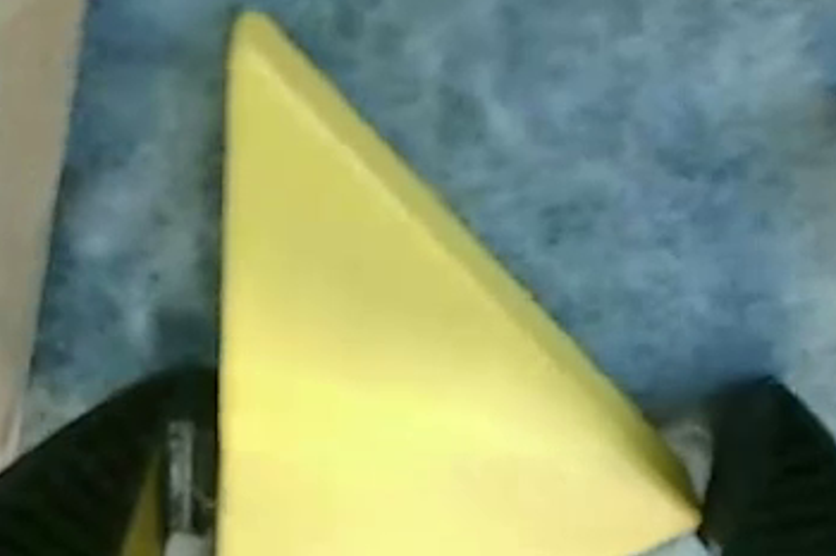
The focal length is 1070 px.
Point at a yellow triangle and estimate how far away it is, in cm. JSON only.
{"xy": [438, 468], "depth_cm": 10.2}
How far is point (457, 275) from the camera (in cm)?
9.2
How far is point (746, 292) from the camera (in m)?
0.097
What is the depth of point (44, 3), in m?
0.080
